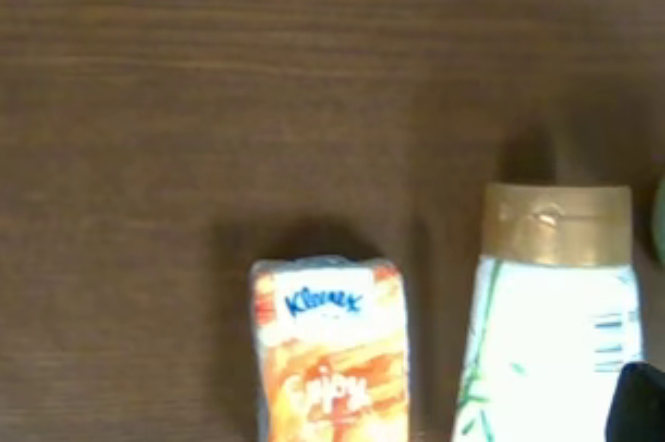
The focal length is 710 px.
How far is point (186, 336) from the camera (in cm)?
26.5
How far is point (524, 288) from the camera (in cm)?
23.2
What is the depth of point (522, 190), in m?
0.23
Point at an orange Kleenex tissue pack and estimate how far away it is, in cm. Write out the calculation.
Pixel: (330, 299)
Endpoints: (262, 376), (408, 369)
Apparent size = √((408 - 262)² + (376 - 369)²) = 146 px
True size ≈ 5.1 cm
Depth = focal length × true size / apparent size = 710 × 5.1 / 146 = 24.8 cm
